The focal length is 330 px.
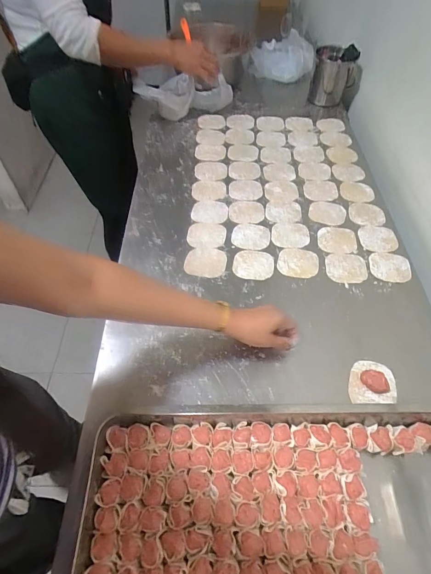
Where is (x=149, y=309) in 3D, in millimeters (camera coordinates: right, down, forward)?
(-85, 29, 430)

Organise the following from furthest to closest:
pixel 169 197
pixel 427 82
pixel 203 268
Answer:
pixel 427 82 → pixel 169 197 → pixel 203 268

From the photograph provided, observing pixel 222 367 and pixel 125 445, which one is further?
pixel 222 367

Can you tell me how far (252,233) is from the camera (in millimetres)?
731

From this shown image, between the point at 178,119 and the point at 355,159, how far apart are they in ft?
1.68

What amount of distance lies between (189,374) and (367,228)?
0.51 meters

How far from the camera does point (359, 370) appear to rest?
0.55m

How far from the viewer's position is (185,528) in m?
0.41

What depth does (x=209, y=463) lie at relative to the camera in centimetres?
44.6

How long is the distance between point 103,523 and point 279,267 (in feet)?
1.66

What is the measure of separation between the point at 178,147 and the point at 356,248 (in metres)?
0.57

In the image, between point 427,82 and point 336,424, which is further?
point 427,82

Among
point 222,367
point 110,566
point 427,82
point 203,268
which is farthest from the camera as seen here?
point 427,82

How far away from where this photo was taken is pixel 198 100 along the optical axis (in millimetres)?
1075

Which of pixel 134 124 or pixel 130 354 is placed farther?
pixel 134 124

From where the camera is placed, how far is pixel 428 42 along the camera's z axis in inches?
32.44

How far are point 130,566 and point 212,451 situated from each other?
15.2cm

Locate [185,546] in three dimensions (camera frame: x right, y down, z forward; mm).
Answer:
(-35, 305, 393)

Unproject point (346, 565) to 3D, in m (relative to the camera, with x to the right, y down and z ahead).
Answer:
(0.150, 0.321, 0.384)

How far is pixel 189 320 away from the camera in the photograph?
461mm

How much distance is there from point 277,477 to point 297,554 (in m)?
0.08

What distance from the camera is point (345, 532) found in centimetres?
40.7

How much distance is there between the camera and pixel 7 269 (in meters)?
0.31
